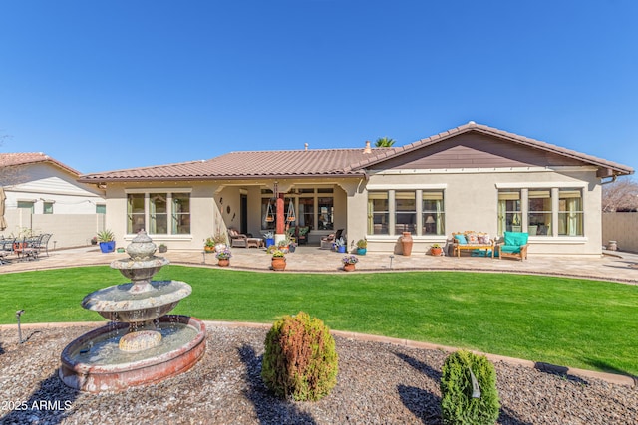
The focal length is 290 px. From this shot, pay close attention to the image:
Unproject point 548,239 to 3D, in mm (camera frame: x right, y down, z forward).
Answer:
(9210, 1079, 11820)

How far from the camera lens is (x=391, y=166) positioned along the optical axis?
12742 millimetres

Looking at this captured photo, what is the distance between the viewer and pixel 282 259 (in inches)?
366

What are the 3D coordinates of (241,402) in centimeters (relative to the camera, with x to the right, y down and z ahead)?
(-76, 187, 289)

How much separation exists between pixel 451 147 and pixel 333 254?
21.9ft

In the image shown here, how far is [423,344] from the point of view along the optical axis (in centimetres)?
414

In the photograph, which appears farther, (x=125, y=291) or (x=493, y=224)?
(x=493, y=224)

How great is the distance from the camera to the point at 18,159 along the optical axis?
1667 cm

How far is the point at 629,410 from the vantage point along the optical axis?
2.85m

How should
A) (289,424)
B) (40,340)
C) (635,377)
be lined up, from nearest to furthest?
1. (289,424)
2. (635,377)
3. (40,340)

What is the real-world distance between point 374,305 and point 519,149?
33.5ft

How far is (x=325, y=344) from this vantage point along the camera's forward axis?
2.97m

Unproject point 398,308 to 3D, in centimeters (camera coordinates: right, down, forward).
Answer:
(157, 190, 585)

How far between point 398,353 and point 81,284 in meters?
8.20

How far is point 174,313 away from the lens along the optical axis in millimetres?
5648

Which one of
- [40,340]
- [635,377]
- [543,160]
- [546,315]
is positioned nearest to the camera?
[635,377]

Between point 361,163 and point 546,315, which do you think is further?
point 361,163

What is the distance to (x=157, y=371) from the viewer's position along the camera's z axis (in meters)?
3.27

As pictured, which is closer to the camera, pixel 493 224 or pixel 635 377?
pixel 635 377

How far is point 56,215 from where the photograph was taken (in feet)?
52.1

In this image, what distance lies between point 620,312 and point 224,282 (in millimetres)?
8605

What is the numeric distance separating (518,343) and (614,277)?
6.82m

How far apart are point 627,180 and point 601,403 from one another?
125ft
